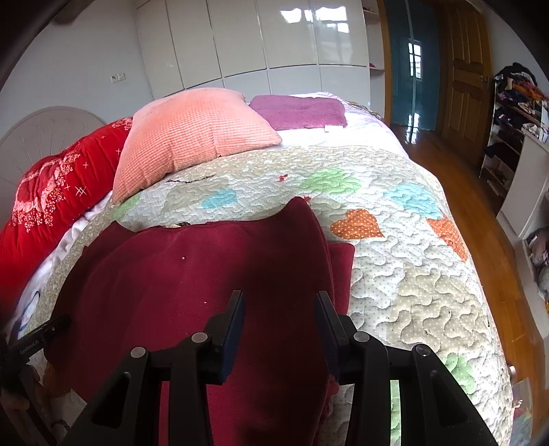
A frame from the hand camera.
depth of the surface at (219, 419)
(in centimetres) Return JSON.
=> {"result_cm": 10.7}
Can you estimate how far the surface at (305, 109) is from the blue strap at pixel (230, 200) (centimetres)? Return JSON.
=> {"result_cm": null}
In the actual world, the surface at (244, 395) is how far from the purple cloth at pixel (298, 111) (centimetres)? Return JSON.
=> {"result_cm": 68.7}
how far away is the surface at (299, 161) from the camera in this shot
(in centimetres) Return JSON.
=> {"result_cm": 37.6}
